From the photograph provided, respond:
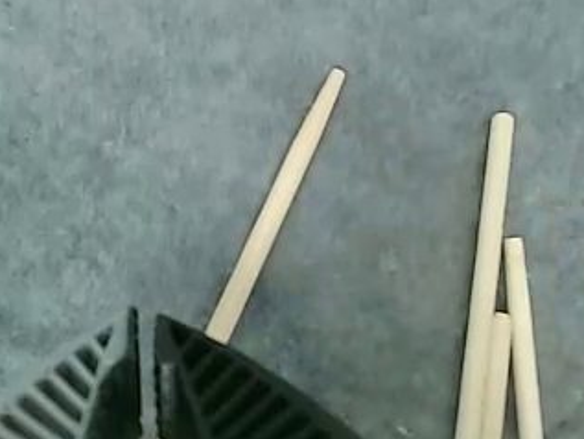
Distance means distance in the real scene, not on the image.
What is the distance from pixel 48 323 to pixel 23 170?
3.6 cm

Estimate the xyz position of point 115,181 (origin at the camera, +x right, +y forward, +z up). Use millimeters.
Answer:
(-42, 193, 9)

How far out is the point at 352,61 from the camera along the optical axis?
218 mm

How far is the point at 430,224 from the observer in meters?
0.220

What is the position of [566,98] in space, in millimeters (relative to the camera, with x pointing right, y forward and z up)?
(75, 240, 33)

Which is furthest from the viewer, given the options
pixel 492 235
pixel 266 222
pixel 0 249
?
pixel 492 235

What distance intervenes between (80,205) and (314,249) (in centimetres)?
5.9

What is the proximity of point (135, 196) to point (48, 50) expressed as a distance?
0.040 m

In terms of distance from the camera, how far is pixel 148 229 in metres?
0.194

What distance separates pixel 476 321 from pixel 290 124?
0.069 meters

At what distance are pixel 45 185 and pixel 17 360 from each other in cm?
4.0

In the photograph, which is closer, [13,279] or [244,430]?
[244,430]

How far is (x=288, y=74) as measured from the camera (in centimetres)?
21.2

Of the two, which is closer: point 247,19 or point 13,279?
point 13,279

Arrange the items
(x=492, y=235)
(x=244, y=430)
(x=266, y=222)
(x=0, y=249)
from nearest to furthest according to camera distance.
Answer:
(x=244, y=430), (x=0, y=249), (x=266, y=222), (x=492, y=235)

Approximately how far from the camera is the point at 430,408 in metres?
0.213

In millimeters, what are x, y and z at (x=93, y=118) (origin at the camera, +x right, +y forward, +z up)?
(-47, 193, 24)

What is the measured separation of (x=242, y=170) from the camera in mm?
204

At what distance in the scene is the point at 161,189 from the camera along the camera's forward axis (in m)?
0.197

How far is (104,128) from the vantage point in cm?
19.4

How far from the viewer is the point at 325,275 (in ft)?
0.683

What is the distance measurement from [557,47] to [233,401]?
171 millimetres

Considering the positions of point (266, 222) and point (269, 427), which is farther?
point (266, 222)
